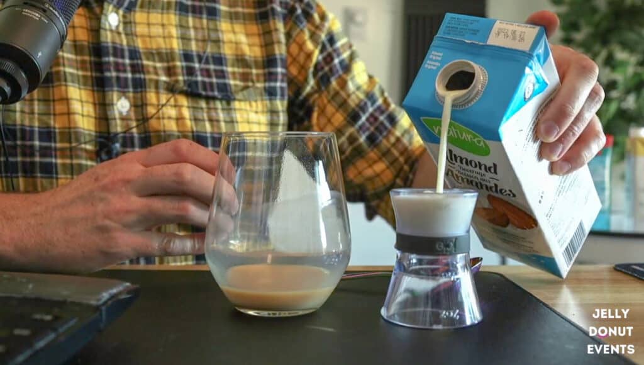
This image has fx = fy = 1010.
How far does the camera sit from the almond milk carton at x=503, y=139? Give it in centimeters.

64.6 centimeters

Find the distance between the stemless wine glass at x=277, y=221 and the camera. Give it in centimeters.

63.0 centimeters

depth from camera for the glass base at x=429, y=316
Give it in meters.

0.628 meters

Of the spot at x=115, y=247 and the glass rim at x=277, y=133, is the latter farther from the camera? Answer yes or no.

no

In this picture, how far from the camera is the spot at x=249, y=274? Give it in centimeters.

63.8 centimeters

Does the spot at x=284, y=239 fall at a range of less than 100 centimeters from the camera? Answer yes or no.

yes

